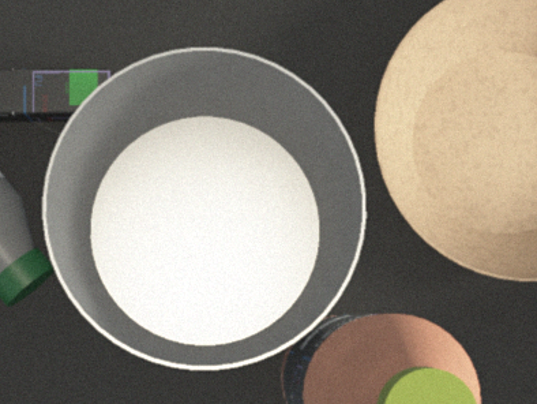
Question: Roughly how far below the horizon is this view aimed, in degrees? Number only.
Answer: 82

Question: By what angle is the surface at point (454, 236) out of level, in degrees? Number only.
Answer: 50

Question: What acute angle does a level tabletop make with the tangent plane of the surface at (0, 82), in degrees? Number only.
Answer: 0

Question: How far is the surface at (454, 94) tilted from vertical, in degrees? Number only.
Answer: 90

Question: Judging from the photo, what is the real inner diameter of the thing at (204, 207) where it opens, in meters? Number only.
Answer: 0.130

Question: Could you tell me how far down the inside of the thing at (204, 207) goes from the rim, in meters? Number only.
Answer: 0.099

